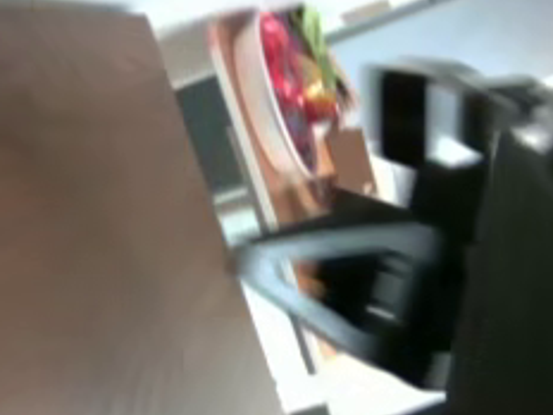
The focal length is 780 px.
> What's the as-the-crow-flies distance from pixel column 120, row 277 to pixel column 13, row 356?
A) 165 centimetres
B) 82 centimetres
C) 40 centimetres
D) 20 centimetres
D
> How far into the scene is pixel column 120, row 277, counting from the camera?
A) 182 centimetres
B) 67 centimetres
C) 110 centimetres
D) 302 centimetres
B
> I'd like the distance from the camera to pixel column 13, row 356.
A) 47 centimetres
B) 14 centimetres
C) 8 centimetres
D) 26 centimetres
A
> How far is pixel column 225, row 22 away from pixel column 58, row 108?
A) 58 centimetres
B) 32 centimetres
A
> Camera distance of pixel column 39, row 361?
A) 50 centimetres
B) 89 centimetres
A
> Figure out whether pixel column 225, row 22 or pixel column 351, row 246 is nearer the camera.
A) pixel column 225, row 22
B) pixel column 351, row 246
B
